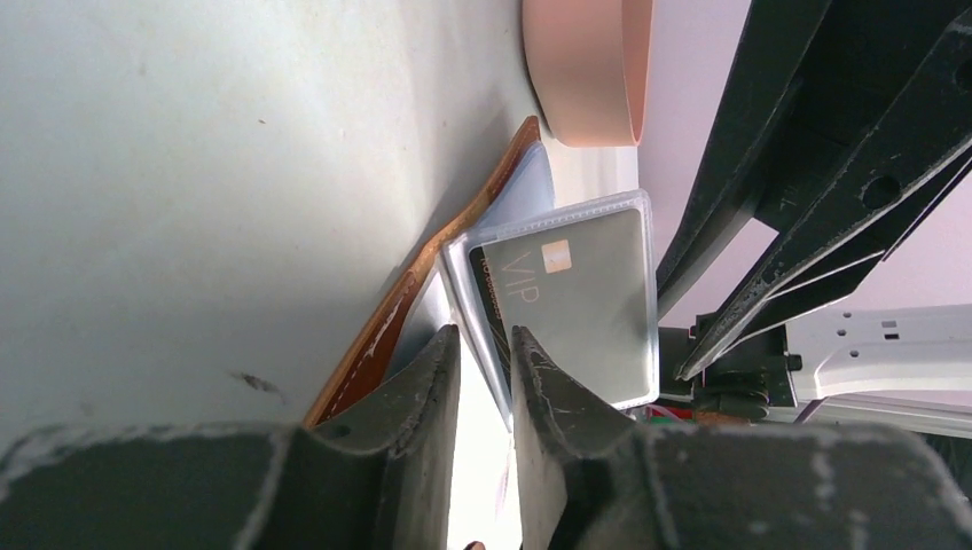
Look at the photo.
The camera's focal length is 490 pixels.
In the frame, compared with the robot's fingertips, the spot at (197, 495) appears lower.
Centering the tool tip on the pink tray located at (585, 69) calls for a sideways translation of 4.2 centimetres to the right.
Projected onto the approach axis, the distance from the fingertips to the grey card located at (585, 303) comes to 1.5 centimetres.
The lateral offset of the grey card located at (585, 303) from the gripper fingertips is 3.3 centimetres to the right.
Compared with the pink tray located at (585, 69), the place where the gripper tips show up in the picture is lower.
